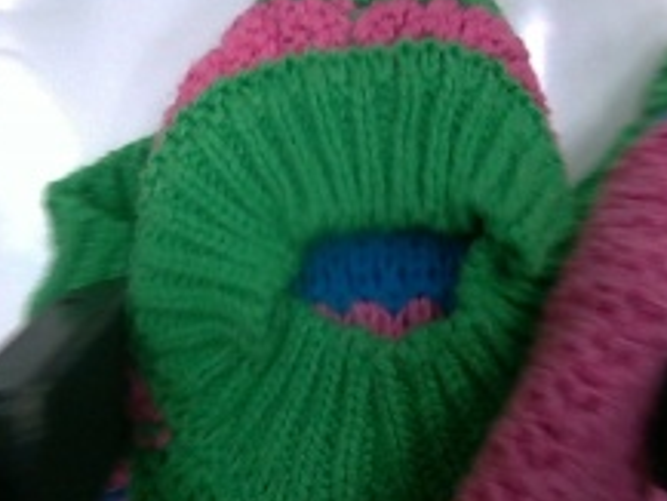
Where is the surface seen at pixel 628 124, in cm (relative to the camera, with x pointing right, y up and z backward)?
(4.5, 1.9, -10.4)

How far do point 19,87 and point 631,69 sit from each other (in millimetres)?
96

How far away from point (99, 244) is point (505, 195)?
1.97 inches

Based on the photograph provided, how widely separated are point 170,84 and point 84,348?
50 millimetres

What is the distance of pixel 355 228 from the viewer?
77mm

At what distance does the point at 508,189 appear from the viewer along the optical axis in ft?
0.249

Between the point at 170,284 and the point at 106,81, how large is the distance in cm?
4.3

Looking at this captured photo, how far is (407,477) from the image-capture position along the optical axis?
2.90 inches

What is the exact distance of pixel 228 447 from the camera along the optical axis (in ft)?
0.242

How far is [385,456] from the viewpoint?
74mm

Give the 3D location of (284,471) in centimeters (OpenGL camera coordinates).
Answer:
(-0.6, -2.5, -7.3)

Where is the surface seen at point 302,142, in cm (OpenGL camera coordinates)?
(-0.3, 1.2, -7.4)

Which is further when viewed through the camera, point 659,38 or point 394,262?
point 659,38

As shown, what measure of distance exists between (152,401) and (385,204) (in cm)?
3.5

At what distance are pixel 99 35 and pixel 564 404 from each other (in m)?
0.082

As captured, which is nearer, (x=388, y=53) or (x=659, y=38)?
(x=388, y=53)

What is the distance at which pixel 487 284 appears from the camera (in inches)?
3.05

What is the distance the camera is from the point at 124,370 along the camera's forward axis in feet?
0.249

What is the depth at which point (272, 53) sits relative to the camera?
0.076 metres

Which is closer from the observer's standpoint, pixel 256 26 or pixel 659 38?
pixel 256 26

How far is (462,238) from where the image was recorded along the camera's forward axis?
0.259 feet
